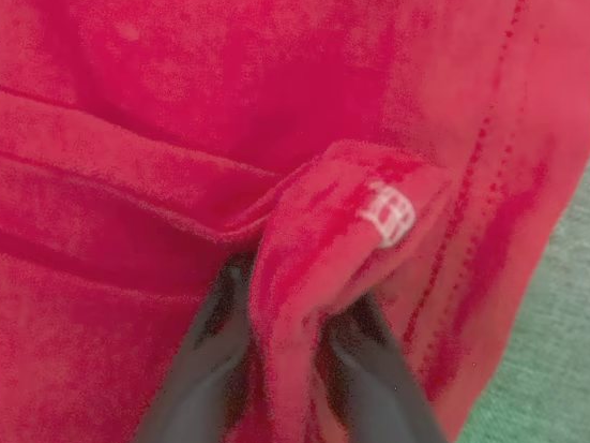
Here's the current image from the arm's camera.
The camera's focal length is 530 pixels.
distance from the spot at pixel (511, 413) to the spot at pixel (17, 18) (cm)	12
point-to-point distance the spot at pixel (386, 134)–the spot at pixel (241, 226) (cm)	3
depth to the spot at pixel (1, 108) (cm)	9
